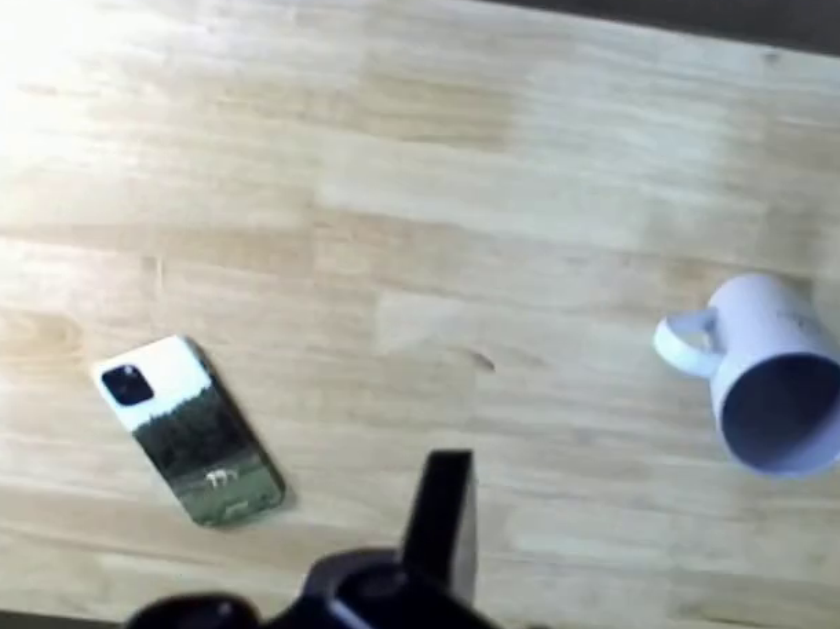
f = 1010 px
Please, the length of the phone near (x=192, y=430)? The longest visible dimension of the phone near (x=192, y=430) is 14.9 centimetres.
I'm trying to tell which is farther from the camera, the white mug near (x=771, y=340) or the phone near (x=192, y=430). Of the pair the white mug near (x=771, y=340) and the phone near (x=192, y=430), the one farther out is the phone.
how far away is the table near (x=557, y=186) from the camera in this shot The table near (x=557, y=186) sits 62.9 centimetres from the camera.
